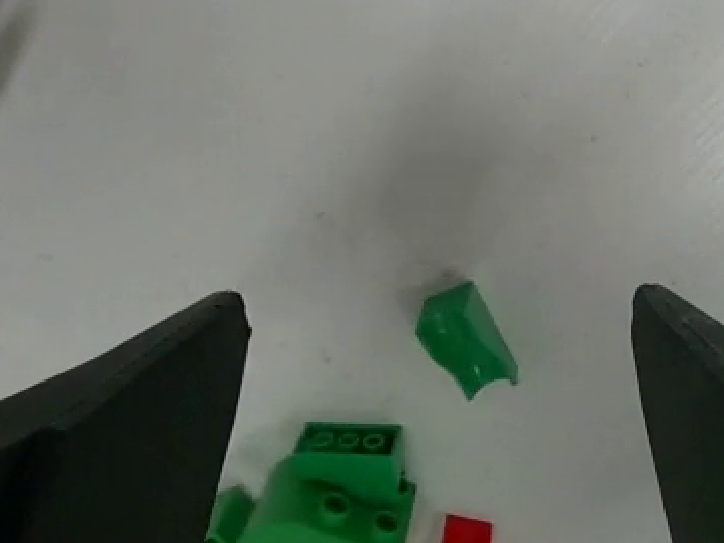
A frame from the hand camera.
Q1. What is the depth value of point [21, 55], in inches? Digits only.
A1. 9

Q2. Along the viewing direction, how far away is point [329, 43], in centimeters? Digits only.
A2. 20

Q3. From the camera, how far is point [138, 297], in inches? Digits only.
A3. 10

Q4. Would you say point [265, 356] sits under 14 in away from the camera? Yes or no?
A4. Yes.

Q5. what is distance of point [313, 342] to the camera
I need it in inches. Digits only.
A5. 10

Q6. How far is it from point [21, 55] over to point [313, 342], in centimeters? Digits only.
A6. 11

